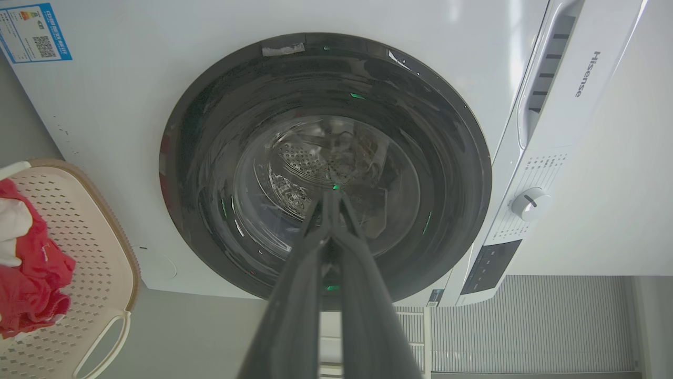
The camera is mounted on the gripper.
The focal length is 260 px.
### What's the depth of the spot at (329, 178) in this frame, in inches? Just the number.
18.3

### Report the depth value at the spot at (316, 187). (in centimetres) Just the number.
48.3

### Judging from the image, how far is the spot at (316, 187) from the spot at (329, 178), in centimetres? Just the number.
3.6

